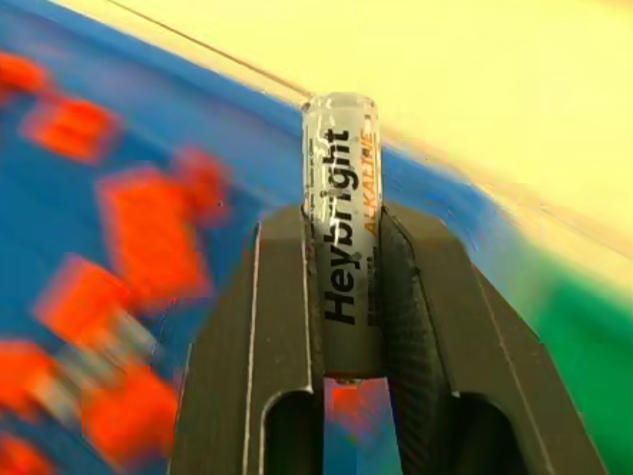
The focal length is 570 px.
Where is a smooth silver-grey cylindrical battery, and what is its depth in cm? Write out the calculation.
Pixel: (342, 168)
Opposite edges: (342, 93), (344, 376)
Apparent span = sqrt((344 - 342)^2 + (376 - 93)^2) = 283 px
Real span ≈ 4.6 cm
Depth = focal length * real span / apparent span = 570 * 4.6 / 283 = 9.3 cm
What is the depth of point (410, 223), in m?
0.081
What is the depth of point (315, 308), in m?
0.067
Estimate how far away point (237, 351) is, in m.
0.062
